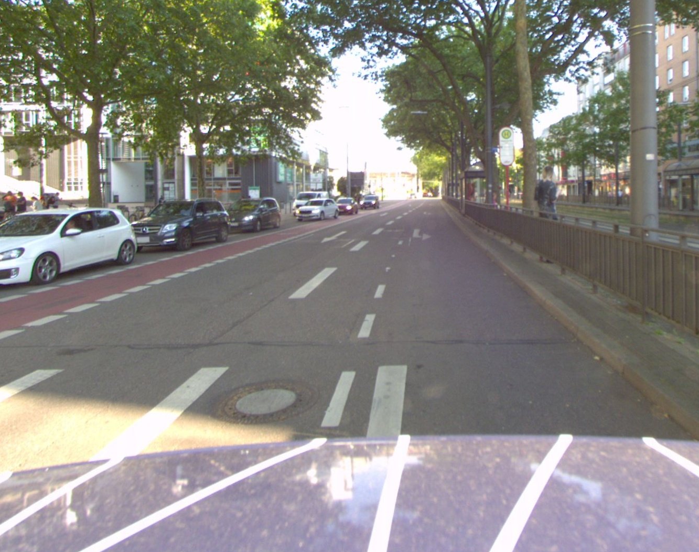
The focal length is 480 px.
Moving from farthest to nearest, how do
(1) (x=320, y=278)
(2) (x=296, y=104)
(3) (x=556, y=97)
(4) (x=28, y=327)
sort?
(3) (x=556, y=97), (2) (x=296, y=104), (1) (x=320, y=278), (4) (x=28, y=327)

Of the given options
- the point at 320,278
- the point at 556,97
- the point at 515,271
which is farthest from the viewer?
the point at 556,97

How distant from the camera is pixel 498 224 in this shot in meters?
13.1

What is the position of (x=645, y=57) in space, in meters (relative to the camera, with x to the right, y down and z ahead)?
(3.13, -2.28, 4.44)

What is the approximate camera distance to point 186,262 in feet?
43.9

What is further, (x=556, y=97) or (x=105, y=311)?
(x=556, y=97)

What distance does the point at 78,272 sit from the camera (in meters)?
10.9

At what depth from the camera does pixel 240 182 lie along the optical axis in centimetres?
6124

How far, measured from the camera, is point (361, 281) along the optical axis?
9409mm

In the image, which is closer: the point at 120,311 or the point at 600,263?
the point at 600,263

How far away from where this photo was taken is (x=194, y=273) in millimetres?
11385

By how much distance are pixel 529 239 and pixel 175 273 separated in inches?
313

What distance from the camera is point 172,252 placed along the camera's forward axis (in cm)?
1623

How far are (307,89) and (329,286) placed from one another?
2685 cm

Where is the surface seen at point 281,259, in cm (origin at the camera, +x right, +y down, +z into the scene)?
(-177, -48, 1321)

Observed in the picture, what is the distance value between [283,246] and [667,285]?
13.5 metres

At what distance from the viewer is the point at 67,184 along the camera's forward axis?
65.5 metres

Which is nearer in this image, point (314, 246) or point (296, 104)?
point (314, 246)

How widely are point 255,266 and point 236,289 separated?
9.89 feet

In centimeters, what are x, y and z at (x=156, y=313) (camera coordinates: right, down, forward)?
(-286, 51, 778)

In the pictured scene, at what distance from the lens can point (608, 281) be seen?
217 inches

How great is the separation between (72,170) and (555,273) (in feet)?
241

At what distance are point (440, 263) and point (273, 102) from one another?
21.2 metres
